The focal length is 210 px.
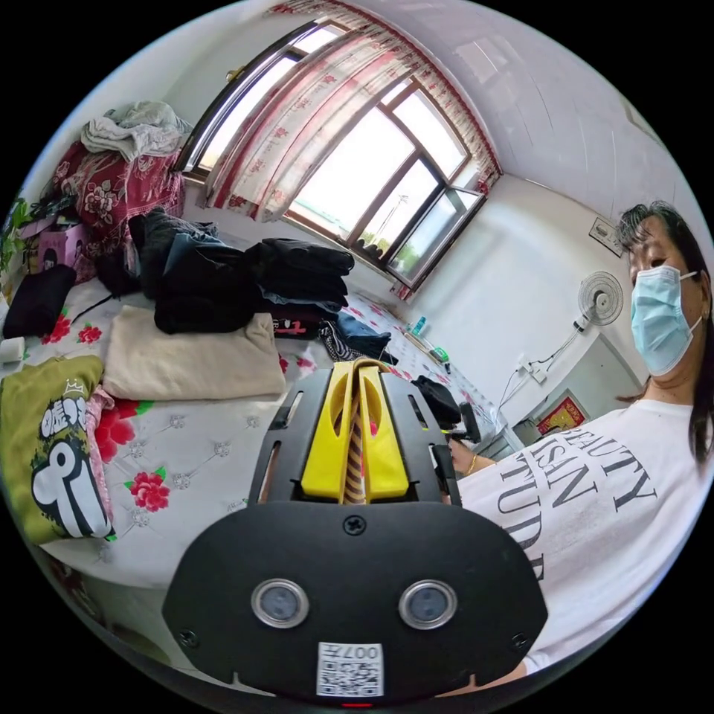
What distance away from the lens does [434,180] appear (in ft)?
6.484

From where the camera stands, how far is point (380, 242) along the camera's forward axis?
2.413 metres

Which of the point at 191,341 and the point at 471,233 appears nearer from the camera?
the point at 191,341

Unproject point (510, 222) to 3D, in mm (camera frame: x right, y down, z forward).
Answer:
(1797, -1690, 1772)

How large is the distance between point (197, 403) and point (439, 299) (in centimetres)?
266.3

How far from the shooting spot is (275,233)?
1526 mm

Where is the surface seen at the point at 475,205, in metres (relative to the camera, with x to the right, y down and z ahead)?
(1.336, -1.829, 1.799)

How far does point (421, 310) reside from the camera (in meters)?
2.650

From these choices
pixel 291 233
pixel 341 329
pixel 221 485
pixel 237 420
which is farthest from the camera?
pixel 291 233

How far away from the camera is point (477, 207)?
180.9 cm

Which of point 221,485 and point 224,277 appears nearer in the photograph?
point 221,485

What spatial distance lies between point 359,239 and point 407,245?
2.321 ft

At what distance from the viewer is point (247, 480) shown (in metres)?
0.362

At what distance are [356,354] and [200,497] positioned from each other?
81.3 centimetres

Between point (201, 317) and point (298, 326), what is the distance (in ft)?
1.328

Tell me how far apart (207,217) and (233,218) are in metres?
0.219

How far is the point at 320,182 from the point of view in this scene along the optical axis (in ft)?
5.081

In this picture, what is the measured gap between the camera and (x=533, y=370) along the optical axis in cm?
166.2

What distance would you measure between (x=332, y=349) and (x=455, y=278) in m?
2.144

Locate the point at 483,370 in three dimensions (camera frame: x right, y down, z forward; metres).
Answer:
(1.351, 0.082, 2.080)

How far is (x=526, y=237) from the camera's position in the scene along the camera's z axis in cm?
166.6

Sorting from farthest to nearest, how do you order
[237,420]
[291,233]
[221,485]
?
1. [291,233]
2. [237,420]
3. [221,485]

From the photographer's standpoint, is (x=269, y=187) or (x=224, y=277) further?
(x=269, y=187)
